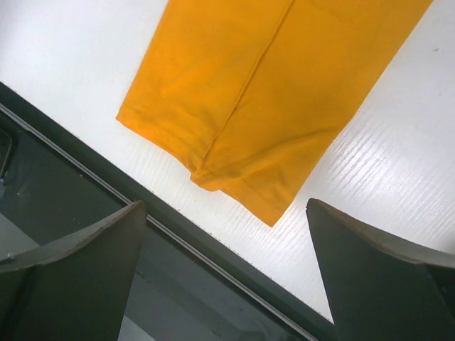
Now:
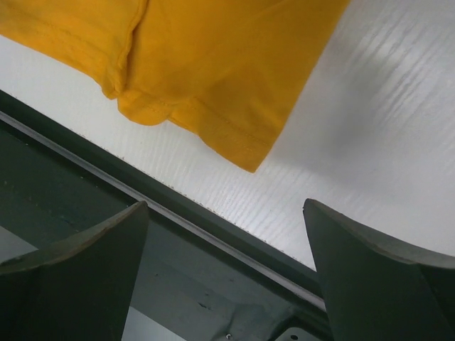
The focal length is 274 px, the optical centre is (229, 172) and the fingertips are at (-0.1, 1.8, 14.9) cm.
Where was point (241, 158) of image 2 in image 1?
[265, 217]
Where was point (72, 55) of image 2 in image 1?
[166, 143]
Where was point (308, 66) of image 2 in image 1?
[309, 171]
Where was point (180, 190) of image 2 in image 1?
[216, 236]
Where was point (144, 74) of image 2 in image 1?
[213, 161]
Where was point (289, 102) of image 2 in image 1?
[296, 188]
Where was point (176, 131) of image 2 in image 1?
[223, 197]
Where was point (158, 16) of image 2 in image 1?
[228, 132]
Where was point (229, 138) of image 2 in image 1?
[260, 204]
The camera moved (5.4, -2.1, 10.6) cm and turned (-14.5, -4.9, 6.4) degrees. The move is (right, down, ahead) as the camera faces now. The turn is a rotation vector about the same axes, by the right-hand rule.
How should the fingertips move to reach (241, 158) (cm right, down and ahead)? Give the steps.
Same point in image 1: (265, 217)
Lens distortion: small
With the camera's turn undone = (265, 217) rotated by (14.5, 4.9, -6.4) degrees = (290, 142)
Parallax in x = 290 - 241 = 49 px
Pixels from centre = 290 - 229 = 61 px
Depth = (focal length × move right - pixels from centre × move ahead) / parallax = (274 × 5.4 - 61 × 10.6) / 49 = (1479.6 - 646.6) / 49 = 833 / 49 = 17.0 cm
Right of the camera = (x - centre x) × depth / focal length = (241 - 229) × 17.0 / 274 = 0.7 cm
Down from the camera = (y - centre y) × depth / focal length = (158 - 172) × 17.0 / 274 = -0.9 cm
Offset = (right, down, depth) - fingertips = (0.7, -0.9, 17.0) - (-0.1, 1.8, 14.9) = (0.8, -2.7, 2.1) cm
Would the fingertips close on that exact spot? no
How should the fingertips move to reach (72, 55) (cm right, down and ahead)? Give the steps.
Same point in image 1: (166, 143)
Lens distortion: small
With the camera's turn undone = (166, 143) rotated by (14.5, 4.9, -6.4) degrees = (180, 77)
Parallax in x = 180 - 72 = 108 px
Pixels from centre = 180 - 229 = -49 px
Depth = (focal length × move right - pixels from centre × move ahead) / parallax = (274 × 5.4 - (-49) × 10.6) / 108 = (1479.6 - (-519.4)) / 108 = 1999 / 108 = 18.5 cm
Right of the camera = (x - centre x) × depth / focal length = (72 - 229) × 18.5 / 274 = -10.6 cm
Down from the camera = (y - centre y) × depth / focal length = (55 - 172) × 18.5 / 274 = -7.9 cm
Offset = (right, down, depth) - fingertips = (-10.6, -7.9, 18.5) - (-0.1, 1.8, 14.9) = (-10.5, -9.7, 3.6) cm
Would the fingertips close on that exact spot? no
